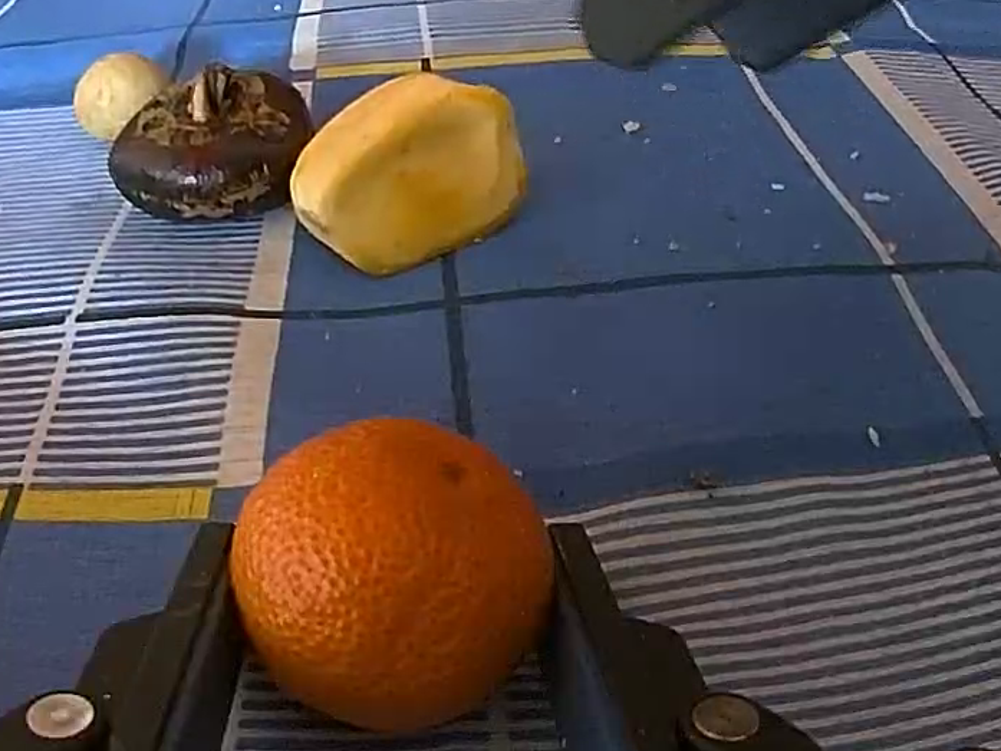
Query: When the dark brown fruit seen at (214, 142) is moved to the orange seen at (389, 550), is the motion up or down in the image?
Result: down
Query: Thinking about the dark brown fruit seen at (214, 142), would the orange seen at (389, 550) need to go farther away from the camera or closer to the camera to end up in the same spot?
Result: farther
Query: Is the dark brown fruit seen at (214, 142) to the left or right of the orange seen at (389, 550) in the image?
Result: left
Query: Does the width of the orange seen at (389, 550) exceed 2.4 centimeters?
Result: yes
